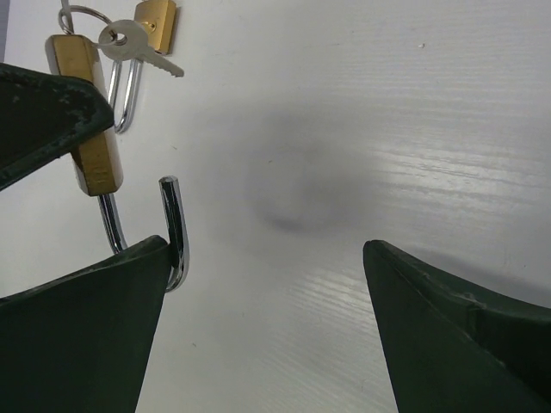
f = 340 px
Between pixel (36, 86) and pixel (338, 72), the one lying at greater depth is pixel (338, 72).
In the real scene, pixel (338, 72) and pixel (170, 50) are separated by 180 millimeters, point to point.
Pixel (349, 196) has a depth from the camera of 203 millimeters.
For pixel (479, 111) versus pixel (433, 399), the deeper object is pixel (479, 111).
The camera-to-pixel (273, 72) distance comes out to 242 millimeters.
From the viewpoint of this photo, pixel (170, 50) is 312 millimeters away.
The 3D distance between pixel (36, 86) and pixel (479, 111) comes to 184 millimeters.
